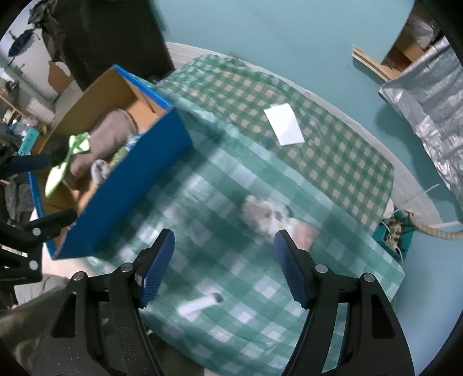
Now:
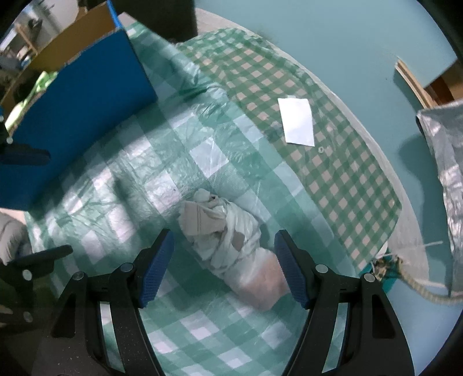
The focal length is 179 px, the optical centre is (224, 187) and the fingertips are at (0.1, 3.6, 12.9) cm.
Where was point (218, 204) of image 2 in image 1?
[262, 201]
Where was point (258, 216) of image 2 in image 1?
[283, 202]
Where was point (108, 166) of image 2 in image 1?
[173, 199]
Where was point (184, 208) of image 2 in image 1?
[245, 208]
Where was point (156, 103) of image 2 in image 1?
[194, 148]
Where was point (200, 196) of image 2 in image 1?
[250, 199]
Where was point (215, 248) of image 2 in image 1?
[269, 223]
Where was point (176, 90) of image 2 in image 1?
[205, 136]
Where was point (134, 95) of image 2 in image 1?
[180, 147]
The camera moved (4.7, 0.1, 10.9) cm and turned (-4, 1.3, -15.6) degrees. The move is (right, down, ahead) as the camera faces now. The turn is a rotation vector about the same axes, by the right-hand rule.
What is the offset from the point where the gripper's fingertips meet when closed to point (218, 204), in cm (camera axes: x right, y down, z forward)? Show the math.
In image 1: (262, 201)
Lens distortion: small
Without the rotation = (262, 201) rotated by (4, -1.3, 15.6) degrees = (254, 198)
Shift in x = 254 - 218 = 36 px
Pixels from centre = 254 - 224 = 30 px
Depth = (focal length · move right - pixels from centre · move ahead) / shift = (179 · 4.7 - 30 · 10.9) / 36 = (841.3 - 327) / 36 = 514.3 / 36 = 14.3 cm
Right of the camera = (x - centre x) · depth / focal length = (218 - 224) · 14.3 / 179 = -0.5 cm
Down from the camera = (y - centre y) · depth / focal length = (204 - 187) · 14.3 / 179 = 1.4 cm
From the fingertips = (right, down, depth) - fingertips = (-0.5, 1.4, 14.3) - (0.1, 3.6, 12.9) = (-0.6, -2.2, 1.4) cm
Is that point where the fingertips would close? no
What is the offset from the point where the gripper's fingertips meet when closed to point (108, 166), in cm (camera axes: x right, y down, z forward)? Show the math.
In image 1: (173, 199)
Lens distortion: too large to triangulate
Depth ≈ 17.9 cm
Right of the camera ≈ -13.8 cm
Down from the camera ≈ -2.5 cm
From the fingertips = (right, down, depth) - fingertips = (-13.8, -2.5, 17.9) - (0.1, 3.6, 12.9) = (-13.9, -6.1, 5.0) cm
Is that point where the fingertips would close? no
